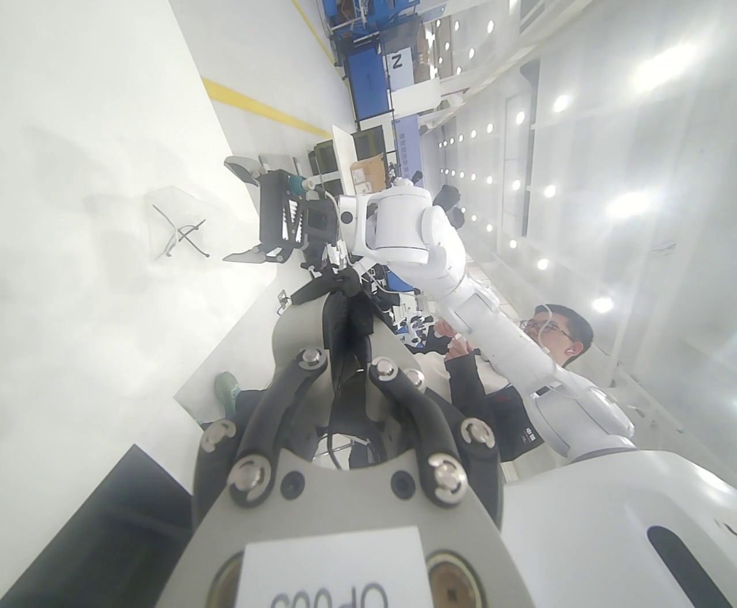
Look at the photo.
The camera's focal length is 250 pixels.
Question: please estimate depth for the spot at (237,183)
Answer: 52.5 centimetres

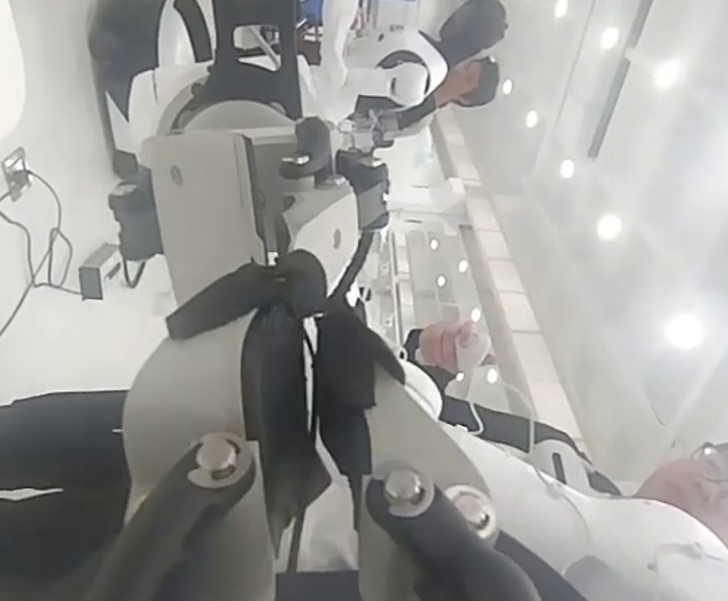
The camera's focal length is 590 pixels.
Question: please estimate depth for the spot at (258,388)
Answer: 11.1 centimetres

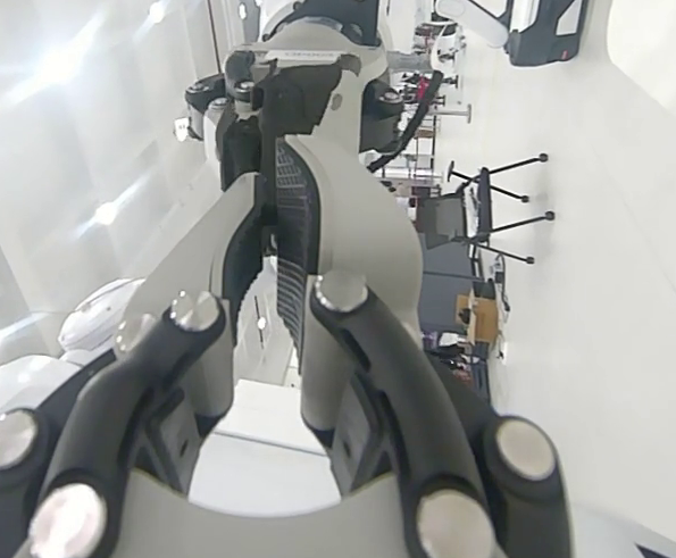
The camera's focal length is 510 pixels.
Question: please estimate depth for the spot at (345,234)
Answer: 10.1 centimetres

